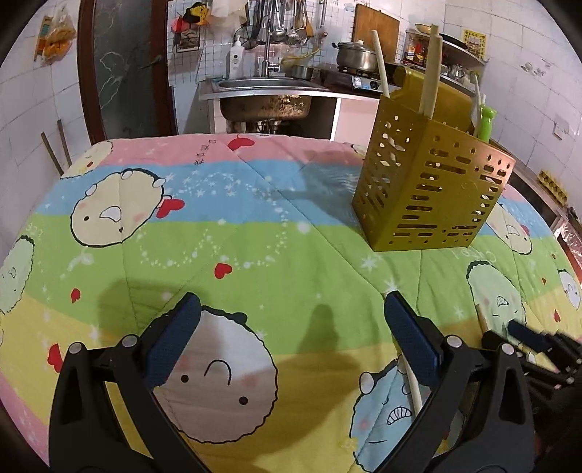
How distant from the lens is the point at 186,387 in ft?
0.340

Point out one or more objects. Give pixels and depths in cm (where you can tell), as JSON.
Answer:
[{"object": "green utensil", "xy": [486, 124]}, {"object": "pot", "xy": [355, 56], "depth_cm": 92.5}, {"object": "sink", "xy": [269, 98], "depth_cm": 86.1}]

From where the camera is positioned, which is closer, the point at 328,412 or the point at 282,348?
the point at 328,412

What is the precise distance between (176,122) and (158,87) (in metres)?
0.282

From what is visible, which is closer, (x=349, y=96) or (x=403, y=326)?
(x=403, y=326)

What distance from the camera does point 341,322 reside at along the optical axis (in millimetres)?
149

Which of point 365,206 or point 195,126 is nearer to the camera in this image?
point 365,206

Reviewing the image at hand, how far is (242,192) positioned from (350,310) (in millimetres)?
162

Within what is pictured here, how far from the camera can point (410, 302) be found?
0.529 feet

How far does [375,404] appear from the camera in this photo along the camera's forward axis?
0.106 m

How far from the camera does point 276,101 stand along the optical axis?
2.892 feet

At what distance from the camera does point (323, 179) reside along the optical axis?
0.879 feet

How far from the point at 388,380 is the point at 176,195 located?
264 mm

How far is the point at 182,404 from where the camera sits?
9.5 cm

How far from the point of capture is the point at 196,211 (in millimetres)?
212

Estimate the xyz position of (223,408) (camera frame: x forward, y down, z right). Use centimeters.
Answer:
(9.9, 10.6, -4.0)

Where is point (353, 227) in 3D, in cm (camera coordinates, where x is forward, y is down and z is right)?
(21.5, -0.4, 6.1)
